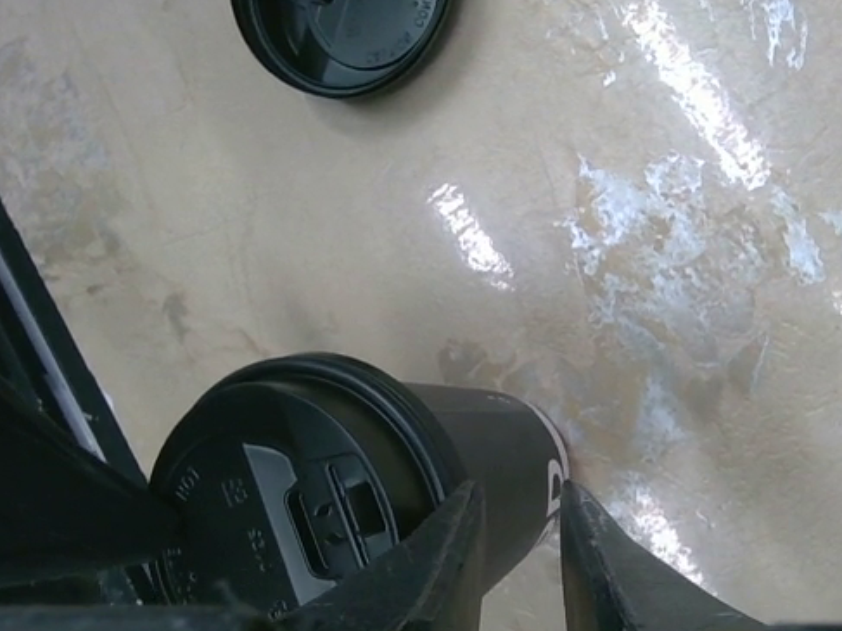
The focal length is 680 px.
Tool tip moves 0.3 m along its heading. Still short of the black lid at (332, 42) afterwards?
No.
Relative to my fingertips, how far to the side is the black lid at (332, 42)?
0.076 m to the left.
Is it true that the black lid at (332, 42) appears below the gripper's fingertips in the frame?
No.
